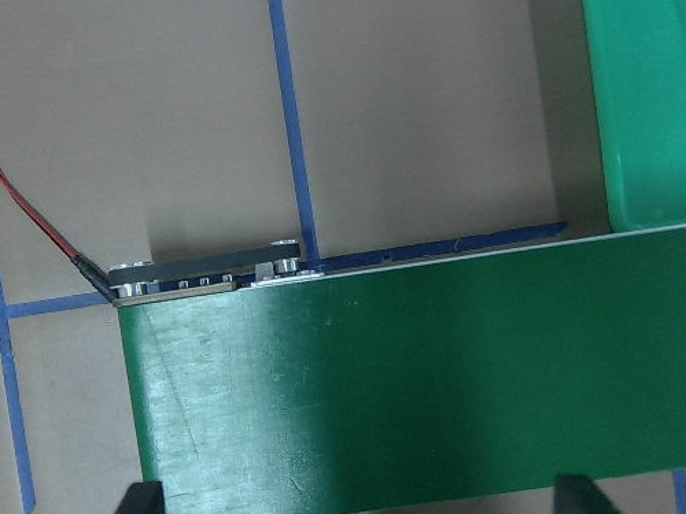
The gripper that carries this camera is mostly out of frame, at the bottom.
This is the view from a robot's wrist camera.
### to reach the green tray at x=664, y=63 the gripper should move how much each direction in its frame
24.6 cm to the right, then 16.8 cm up, then 32.2 cm forward

